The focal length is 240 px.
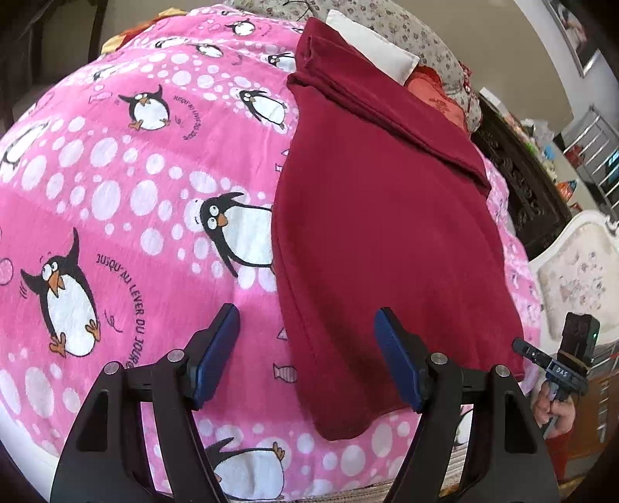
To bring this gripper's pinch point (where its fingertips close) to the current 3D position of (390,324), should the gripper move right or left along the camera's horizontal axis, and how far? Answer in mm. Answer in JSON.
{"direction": "right", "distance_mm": 37}

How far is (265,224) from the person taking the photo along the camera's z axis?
0.483 feet

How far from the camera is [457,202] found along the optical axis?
258 millimetres

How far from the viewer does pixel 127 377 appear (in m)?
0.061

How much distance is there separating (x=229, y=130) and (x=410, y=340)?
179mm

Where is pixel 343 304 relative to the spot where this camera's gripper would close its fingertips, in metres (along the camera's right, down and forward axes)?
(0.022, -0.004, 0.008)

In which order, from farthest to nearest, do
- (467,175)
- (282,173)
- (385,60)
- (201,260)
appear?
(385,60) → (467,175) → (282,173) → (201,260)

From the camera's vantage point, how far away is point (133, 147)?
10.9cm

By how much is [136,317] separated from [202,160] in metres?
0.104

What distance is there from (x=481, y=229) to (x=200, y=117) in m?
0.347

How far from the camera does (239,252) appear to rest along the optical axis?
131 mm

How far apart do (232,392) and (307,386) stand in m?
0.036

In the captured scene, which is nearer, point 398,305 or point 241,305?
point 241,305

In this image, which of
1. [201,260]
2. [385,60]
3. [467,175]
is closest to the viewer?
[201,260]

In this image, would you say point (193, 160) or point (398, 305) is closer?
point (193, 160)

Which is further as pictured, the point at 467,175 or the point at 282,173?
the point at 467,175

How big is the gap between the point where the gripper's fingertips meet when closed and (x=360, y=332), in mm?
35

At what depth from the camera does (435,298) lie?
172 mm

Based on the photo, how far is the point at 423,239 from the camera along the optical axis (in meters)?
0.198

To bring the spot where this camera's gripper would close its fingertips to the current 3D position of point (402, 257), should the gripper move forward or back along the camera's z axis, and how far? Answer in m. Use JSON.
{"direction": "forward", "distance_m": 0.048}

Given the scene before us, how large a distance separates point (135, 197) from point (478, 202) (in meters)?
0.397

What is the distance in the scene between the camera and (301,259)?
0.135 metres

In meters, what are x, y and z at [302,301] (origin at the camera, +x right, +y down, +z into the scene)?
(-0.002, 0.023, 0.114)

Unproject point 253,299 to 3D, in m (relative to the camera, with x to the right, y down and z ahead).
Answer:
(-0.028, 0.025, 0.123)

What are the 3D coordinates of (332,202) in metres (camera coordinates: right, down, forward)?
(0.019, -0.037, 0.171)

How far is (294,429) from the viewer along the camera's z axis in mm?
99

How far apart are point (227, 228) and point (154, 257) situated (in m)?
0.046
